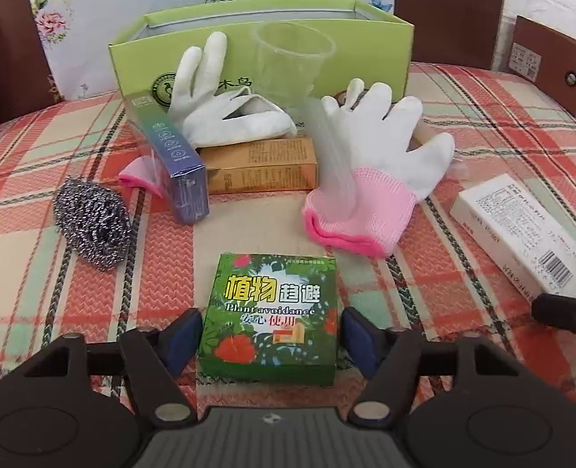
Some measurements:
| estimated depth of the spot at pixel (228,221) | 21.3 cm. |
| closest to lens, the spot at pixel (103,108) or the spot at pixel (291,247) | The spot at pixel (291,247). |
| measured depth of the spot at pixel (330,328) | 14.1 cm. |
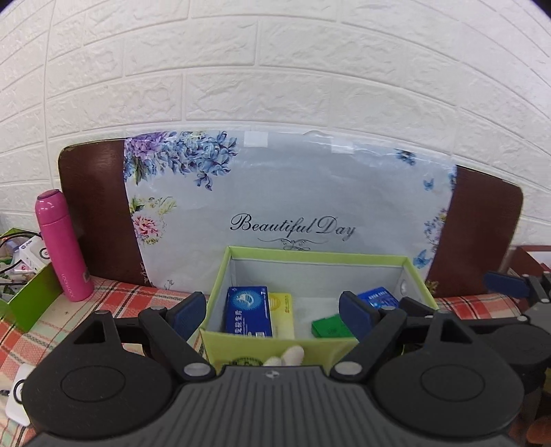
| estimated depth of the spot at pixel (468,334) | 6.2 cm. |
| closest to lens, the spot at pixel (176,268) or the spot at pixel (334,414) | The spot at pixel (334,414). |
| measured depth of the spot at pixel (280,121) | 30.5 cm. |
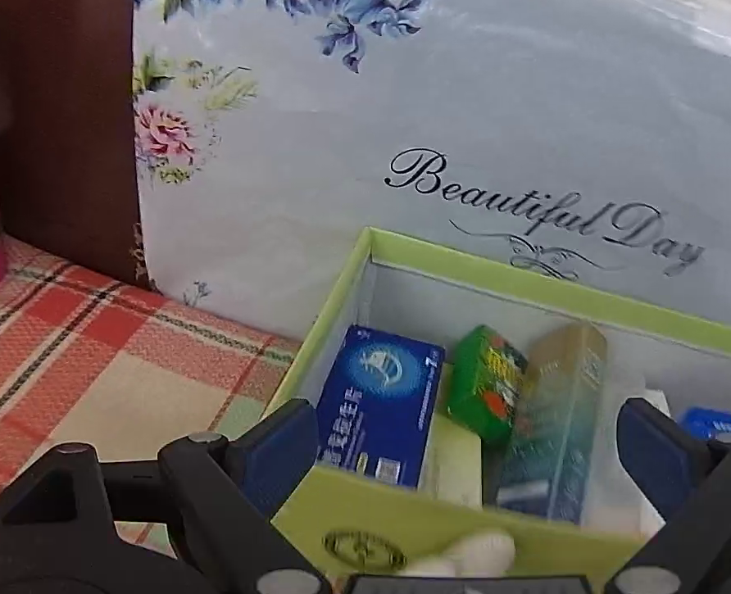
| estimated depth of the spot at pixel (547,205) | 29.7 cm. |
| measured depth of the spot at pixel (364,356) | 32.6 cm. |
